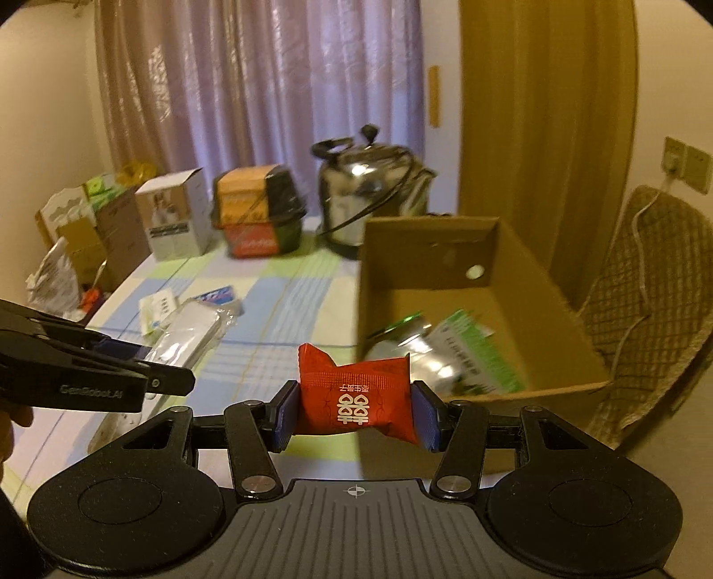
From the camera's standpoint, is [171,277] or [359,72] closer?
[171,277]

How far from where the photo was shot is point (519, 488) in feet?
0.171

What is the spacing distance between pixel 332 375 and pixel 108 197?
1.500 m

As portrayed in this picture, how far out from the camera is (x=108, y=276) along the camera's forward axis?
3.621 ft

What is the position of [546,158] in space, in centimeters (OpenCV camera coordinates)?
(46.8, -37.0, 66.4)

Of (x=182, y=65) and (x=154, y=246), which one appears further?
(x=182, y=65)

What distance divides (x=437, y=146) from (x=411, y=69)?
55.6 cm

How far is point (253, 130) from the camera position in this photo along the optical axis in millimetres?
1413

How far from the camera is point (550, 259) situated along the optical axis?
832 mm

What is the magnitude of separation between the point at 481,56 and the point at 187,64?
4.792 ft

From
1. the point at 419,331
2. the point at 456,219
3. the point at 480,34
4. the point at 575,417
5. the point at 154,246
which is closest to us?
the point at 575,417

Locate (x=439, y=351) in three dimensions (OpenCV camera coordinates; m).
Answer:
(0.078, 0.040, 0.304)

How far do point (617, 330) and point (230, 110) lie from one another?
176.2 centimetres

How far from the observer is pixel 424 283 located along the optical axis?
54.0 centimetres

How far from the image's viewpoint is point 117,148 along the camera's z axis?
148.0 cm

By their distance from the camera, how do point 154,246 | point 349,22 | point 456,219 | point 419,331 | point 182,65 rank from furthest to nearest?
1. point 182,65
2. point 349,22
3. point 154,246
4. point 456,219
5. point 419,331

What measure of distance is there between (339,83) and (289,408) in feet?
5.234

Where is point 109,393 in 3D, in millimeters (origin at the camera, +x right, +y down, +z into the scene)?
(-94, 32, 99)

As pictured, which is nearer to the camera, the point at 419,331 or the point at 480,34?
the point at 419,331

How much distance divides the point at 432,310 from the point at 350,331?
0.131 meters

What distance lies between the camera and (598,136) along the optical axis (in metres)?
0.595

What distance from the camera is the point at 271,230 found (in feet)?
2.044

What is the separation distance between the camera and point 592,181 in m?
0.674
